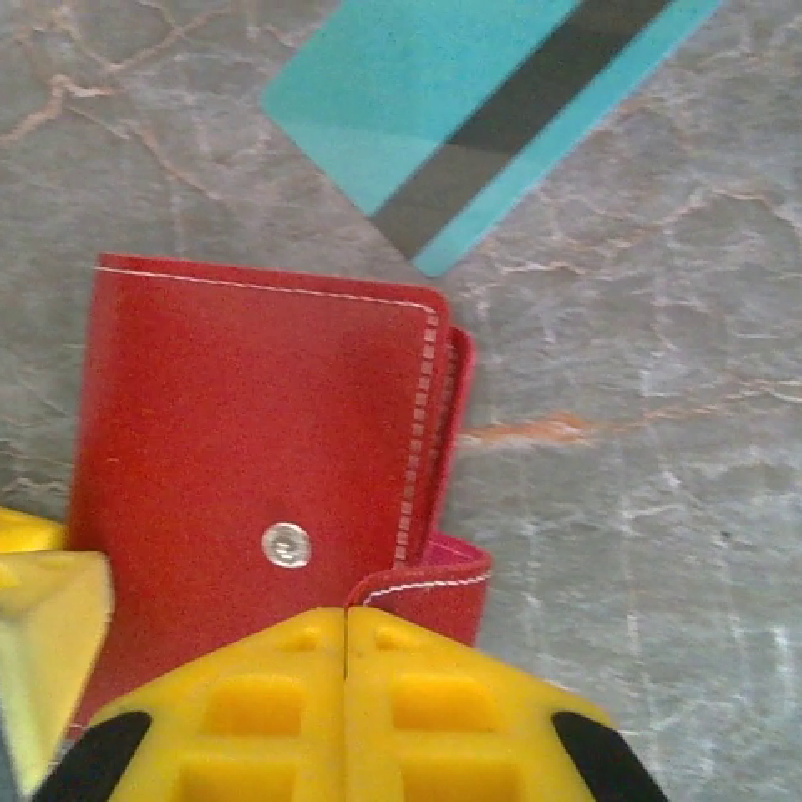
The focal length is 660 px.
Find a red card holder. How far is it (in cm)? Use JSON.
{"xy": [269, 416], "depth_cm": 12.4}
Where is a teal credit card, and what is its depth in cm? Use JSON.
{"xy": [436, 107], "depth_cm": 12.9}
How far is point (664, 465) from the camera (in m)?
0.126
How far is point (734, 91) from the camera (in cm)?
11.9
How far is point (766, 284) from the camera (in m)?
0.120
